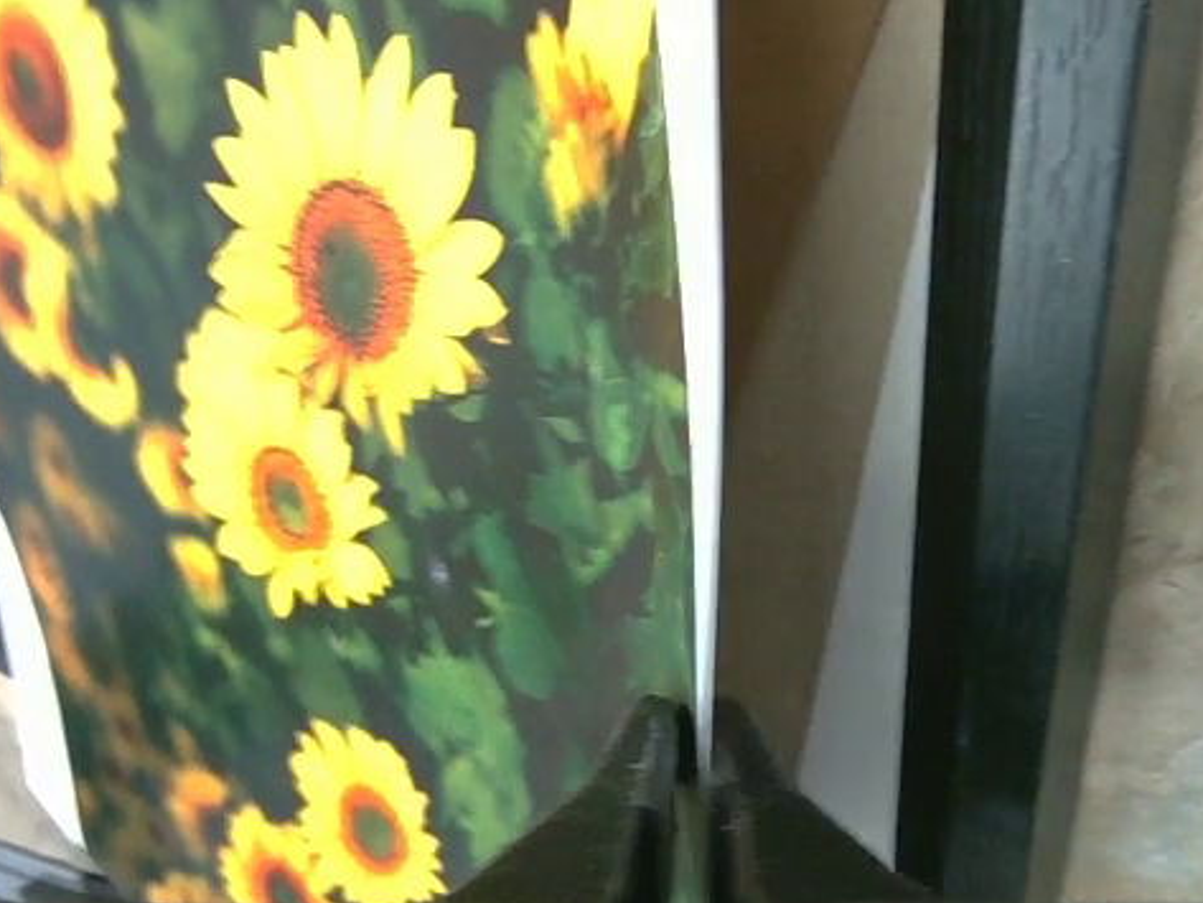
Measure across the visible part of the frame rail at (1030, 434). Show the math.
Actual size ≈ 2.8 cm
Endpoints: (923, 427), (1134, 441)
Size in the image = √((1134 − 923)² + (441 − 427)²) = 211 px
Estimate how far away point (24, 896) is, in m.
0.55
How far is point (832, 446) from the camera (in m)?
0.16
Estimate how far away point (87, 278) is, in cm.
22.6
